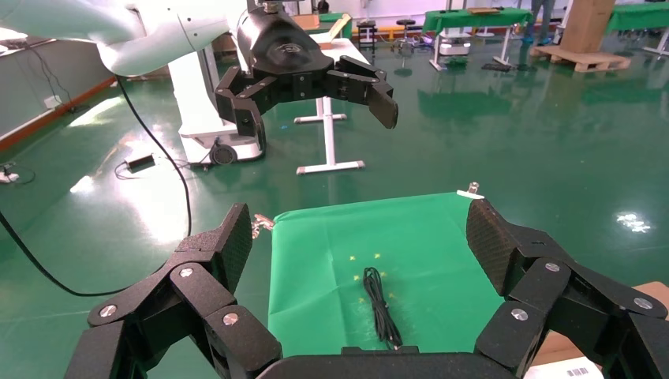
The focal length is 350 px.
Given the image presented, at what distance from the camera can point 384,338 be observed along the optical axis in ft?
2.115

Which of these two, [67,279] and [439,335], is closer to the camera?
[439,335]

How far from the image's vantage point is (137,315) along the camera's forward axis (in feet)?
0.289

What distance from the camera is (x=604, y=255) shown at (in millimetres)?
1503

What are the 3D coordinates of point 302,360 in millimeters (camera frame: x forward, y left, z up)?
(68, 7, -33)

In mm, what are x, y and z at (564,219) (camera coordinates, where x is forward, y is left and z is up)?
(1719, -1146, -130)

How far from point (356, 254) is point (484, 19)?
3.948m

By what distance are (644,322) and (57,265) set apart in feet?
6.856

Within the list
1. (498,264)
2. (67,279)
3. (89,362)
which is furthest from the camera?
(67,279)

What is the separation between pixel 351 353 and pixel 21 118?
4.027 metres

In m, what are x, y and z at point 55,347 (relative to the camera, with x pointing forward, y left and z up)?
(1.236, 1.019, -0.557)

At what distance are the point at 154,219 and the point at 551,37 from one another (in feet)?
16.825

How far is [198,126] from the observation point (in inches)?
101.64

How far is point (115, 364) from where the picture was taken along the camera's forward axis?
0.238ft

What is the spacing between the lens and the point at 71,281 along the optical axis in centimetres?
152.0

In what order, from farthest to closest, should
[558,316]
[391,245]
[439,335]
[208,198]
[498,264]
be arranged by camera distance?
[208,198]
[391,245]
[439,335]
[498,264]
[558,316]

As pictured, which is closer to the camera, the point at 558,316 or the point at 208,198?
the point at 558,316

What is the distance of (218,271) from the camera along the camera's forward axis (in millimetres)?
113

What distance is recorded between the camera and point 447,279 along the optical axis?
0.762 metres

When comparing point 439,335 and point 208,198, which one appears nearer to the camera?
point 439,335

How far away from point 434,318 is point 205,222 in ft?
4.808

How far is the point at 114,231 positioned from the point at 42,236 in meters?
0.373

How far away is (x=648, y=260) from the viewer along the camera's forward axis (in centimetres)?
146.8
